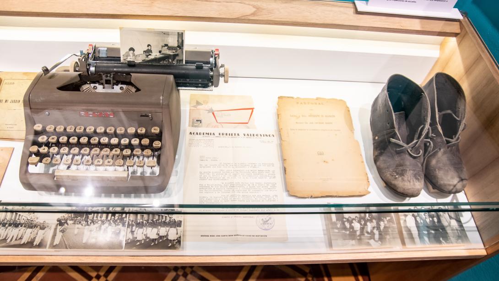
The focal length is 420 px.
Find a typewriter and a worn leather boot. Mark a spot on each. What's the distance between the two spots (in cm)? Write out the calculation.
Typewriter: at (107, 122), depth ≈ 86.1 cm
Worn leather boot: at (400, 134), depth ≈ 98.8 cm
Offset across the image ≈ 64.1 cm
Depth offset = 98.8 - 86.1 = 12.7 cm
Total distance = sqrt(offset across the image^2 + depth offset^2) = sqrt(64.1^2 + 12.7^2) = 65.3 cm
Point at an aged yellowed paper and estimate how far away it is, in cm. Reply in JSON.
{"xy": [320, 148], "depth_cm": 99.8}
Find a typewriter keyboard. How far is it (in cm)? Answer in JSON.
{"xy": [94, 152], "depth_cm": 85.0}
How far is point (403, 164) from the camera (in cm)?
93.8
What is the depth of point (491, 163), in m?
0.936
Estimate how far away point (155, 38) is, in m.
0.853
